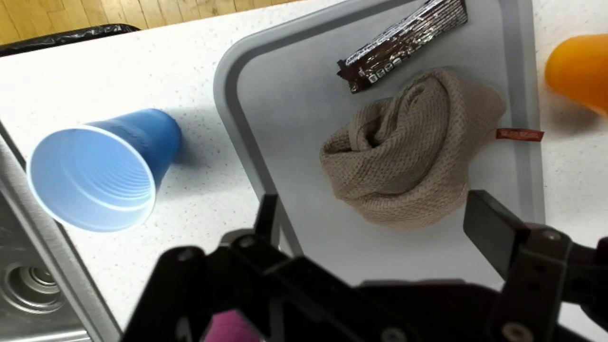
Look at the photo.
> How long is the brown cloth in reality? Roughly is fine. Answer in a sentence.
The longest measurement of the brown cloth is around 185 millimeters.
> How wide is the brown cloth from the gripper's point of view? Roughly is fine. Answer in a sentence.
The brown cloth measures 120 millimeters across.
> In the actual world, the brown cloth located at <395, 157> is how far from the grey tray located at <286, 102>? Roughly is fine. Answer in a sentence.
Measured point to point, the brown cloth located at <395, 157> and the grey tray located at <286, 102> are 128 millimeters apart.
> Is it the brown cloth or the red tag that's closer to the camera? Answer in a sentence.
Of the two, the brown cloth and the red tag, the one nearest the camera is the brown cloth.
